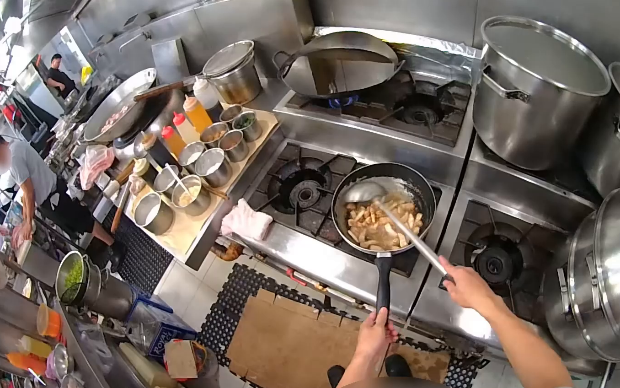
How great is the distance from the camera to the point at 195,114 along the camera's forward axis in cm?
106.4

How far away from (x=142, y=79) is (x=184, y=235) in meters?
1.135

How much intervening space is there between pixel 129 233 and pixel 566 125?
290.1 centimetres

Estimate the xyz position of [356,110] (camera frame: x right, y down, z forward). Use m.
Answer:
(0.148, -0.275, 0.890)

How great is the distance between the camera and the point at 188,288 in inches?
66.76

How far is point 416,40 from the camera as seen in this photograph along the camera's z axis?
2.670ft

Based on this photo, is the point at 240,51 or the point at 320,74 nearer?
the point at 240,51

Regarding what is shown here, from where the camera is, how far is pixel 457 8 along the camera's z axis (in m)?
0.675

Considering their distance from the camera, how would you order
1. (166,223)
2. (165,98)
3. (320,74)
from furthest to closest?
(165,98) > (320,74) > (166,223)

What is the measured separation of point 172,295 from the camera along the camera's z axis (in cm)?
170.6

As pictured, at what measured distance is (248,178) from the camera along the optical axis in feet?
3.411

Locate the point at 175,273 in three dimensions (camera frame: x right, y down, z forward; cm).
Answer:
(-97.2, 53.9, 179.5)

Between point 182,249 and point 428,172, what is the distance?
855mm

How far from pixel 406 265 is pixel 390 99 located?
1.774 feet

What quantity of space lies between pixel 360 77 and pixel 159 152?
89.4 cm

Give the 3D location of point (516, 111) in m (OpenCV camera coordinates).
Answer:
(0.517, -0.223, 0.560)

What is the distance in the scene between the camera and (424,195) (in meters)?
0.773

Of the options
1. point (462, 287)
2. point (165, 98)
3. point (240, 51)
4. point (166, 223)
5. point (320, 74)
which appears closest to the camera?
point (462, 287)

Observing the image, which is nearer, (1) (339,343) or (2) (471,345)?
(2) (471,345)

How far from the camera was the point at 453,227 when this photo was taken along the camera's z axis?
2.482 feet

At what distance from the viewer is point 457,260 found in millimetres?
698

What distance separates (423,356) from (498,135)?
1074 mm

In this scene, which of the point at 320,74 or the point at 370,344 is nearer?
the point at 370,344
